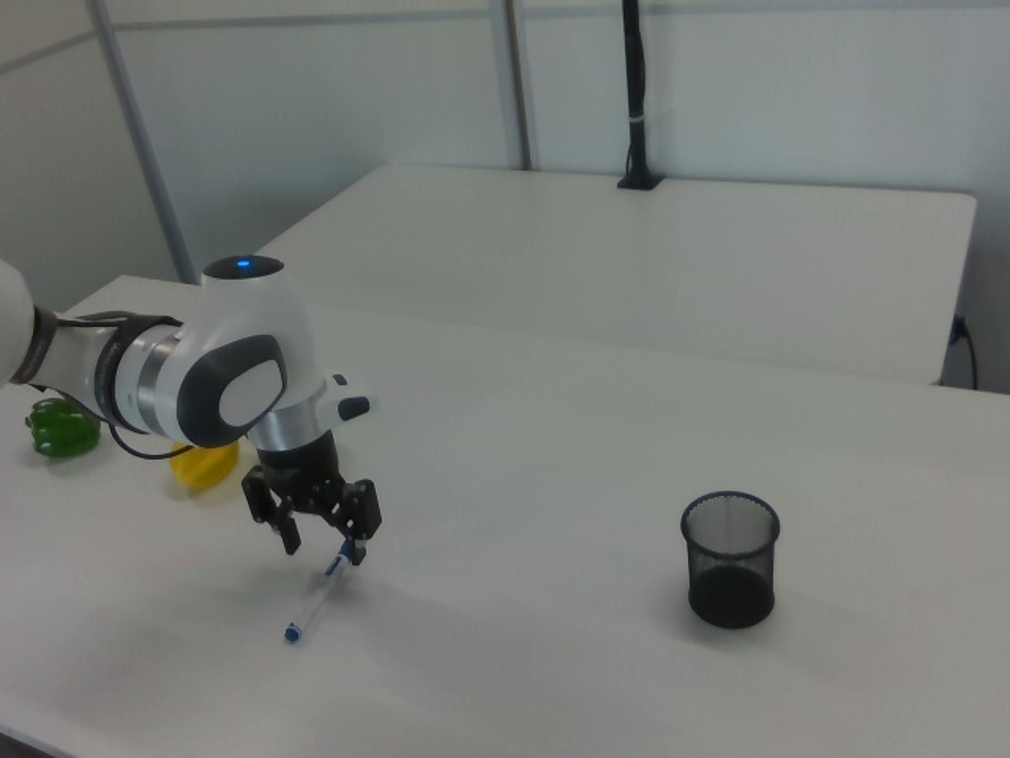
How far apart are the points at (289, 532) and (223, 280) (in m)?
0.333
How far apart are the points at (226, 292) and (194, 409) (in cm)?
10.6
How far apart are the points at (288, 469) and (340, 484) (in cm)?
6.5
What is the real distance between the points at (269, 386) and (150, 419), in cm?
10.0
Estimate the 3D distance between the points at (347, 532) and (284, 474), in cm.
10.2
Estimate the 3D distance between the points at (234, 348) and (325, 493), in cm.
22.1
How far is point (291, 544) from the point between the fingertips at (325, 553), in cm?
3.9
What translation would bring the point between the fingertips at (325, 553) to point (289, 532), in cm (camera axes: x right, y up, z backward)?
-3.9, 2.3, 0.3
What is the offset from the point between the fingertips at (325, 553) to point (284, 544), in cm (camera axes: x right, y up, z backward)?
-4.4, 1.1, 0.4
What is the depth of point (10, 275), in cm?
62.3
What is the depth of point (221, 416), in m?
0.789
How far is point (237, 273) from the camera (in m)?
0.822
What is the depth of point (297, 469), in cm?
92.8
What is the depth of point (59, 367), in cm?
78.7
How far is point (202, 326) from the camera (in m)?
0.801
